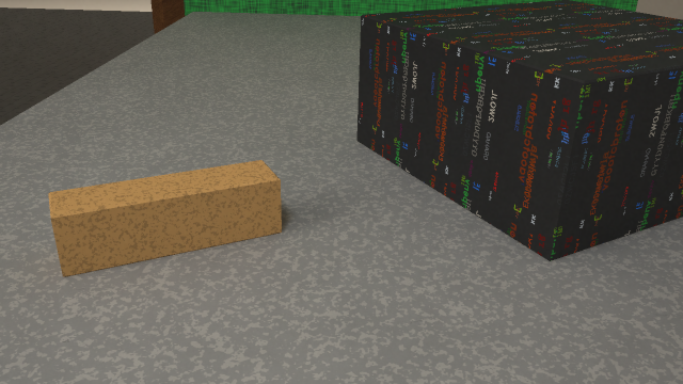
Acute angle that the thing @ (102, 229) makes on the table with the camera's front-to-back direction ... 64 degrees
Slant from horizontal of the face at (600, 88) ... 90 degrees
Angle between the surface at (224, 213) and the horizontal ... 90 degrees
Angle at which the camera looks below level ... 25 degrees
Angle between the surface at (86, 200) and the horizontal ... 0 degrees
